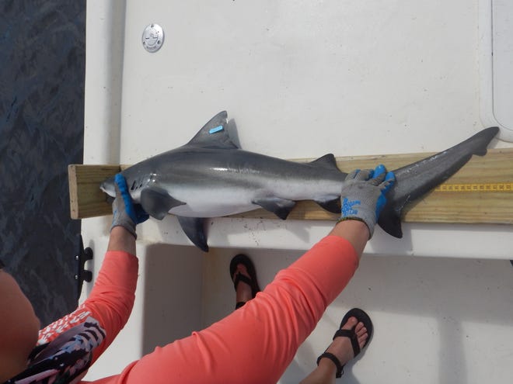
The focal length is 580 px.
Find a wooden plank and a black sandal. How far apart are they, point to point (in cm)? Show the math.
Wooden plank: at (88, 190), depth ≈ 208.9 cm
Black sandal: at (350, 336), depth ≈ 207.6 cm
Offset in the image plane ≈ 106.9 cm
Depth offset = 208.9 − 207.6 = 1.3 cm
Straight-line distance = √(offset in the image plane² + depth offset²) = √(106.9² + 1.3²) = 106.9 cm
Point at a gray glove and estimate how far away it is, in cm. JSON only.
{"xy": [365, 195], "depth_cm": 164.7}
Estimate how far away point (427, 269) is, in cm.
201.7
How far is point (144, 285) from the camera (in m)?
2.146
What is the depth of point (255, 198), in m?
1.830
